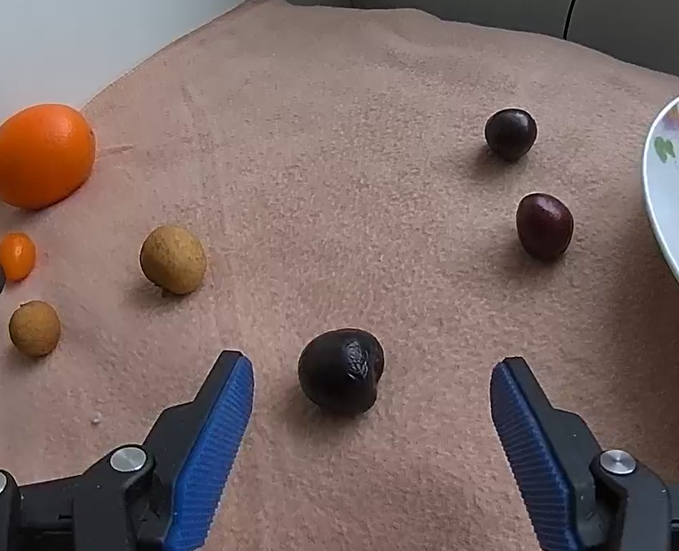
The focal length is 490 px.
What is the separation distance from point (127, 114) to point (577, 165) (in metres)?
0.29

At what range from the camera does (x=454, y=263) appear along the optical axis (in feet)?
0.60

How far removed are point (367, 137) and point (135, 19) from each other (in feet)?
0.80

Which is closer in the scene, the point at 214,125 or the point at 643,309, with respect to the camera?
the point at 643,309

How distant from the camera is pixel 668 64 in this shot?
326mm

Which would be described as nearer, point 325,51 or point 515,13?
point 325,51

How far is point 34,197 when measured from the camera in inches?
10.04

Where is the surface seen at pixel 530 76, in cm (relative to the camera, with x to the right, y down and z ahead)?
(10.5, -10.9, 24.2)

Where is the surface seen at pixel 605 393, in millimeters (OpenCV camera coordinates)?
(83, 39, 136)

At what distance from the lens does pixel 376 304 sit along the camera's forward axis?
0.584ft

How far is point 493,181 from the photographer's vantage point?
8.01 inches

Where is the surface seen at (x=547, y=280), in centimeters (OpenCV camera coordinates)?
(7.5, 0.3, 16.8)

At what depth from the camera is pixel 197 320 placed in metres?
0.19

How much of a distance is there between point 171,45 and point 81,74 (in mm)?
85

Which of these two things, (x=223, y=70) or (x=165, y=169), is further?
(x=223, y=70)

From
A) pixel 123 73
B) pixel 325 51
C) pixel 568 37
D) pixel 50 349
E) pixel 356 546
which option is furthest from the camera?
pixel 568 37

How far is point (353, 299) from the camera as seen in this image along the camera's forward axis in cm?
18.2

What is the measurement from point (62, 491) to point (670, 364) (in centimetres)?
17.0

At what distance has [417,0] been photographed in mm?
455

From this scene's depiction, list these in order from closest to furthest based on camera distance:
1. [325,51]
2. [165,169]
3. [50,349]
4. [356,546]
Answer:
[356,546] < [50,349] < [165,169] < [325,51]

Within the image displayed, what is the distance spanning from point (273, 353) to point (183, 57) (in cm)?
29.2

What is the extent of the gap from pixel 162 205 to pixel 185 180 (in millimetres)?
20

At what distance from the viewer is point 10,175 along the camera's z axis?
0.24m
